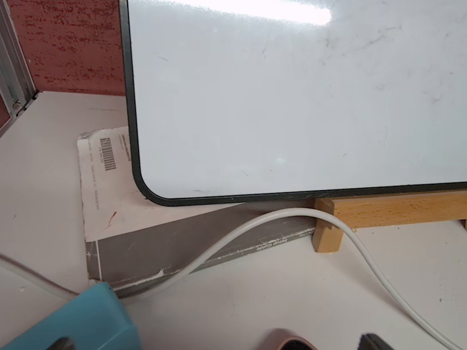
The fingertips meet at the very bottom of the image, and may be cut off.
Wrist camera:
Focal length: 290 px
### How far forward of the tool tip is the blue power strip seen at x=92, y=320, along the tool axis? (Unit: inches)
~1.6 in.

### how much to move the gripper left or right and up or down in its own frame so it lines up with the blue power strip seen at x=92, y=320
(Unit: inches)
2.5 in to the left and 1.5 in down.

